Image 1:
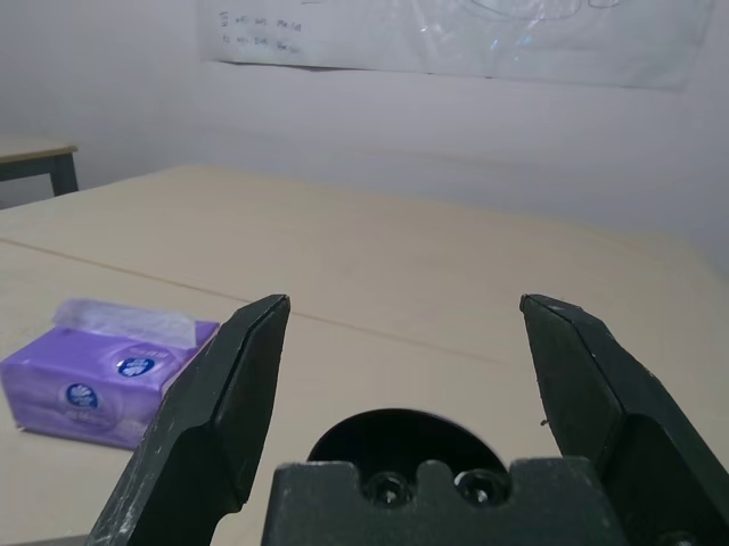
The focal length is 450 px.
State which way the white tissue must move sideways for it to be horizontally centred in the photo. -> right
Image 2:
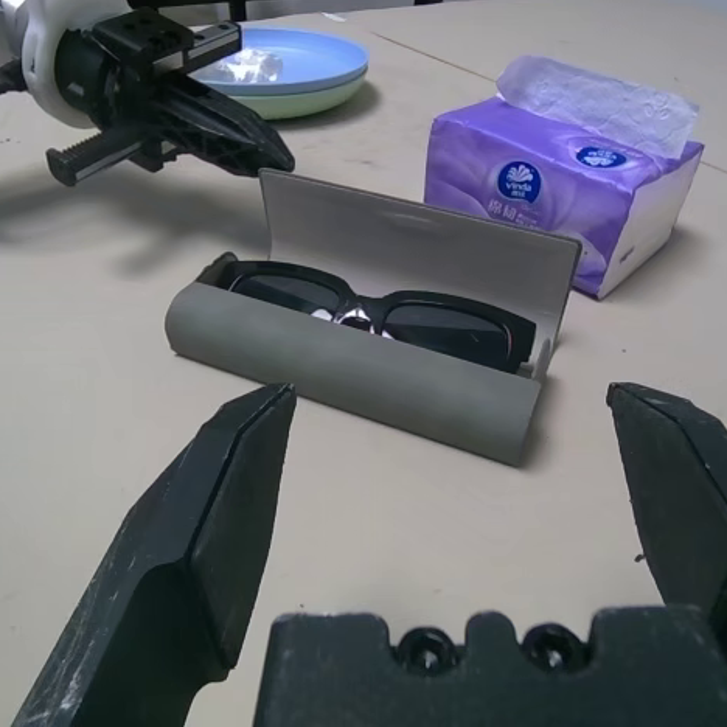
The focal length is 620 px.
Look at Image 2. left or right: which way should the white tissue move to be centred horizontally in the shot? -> left
